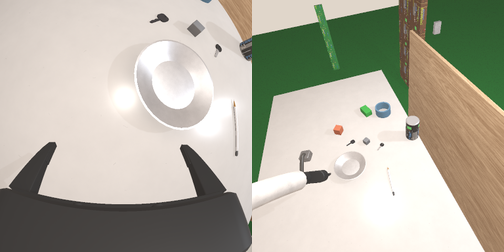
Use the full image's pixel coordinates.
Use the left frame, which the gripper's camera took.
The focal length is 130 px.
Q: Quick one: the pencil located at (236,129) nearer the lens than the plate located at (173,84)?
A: no
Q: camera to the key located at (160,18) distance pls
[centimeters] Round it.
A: 20 centimeters
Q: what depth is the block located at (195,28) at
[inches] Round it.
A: 8 inches
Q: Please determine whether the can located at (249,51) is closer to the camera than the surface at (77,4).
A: no
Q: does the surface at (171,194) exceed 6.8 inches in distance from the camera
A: yes
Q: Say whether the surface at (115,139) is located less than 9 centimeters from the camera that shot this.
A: no
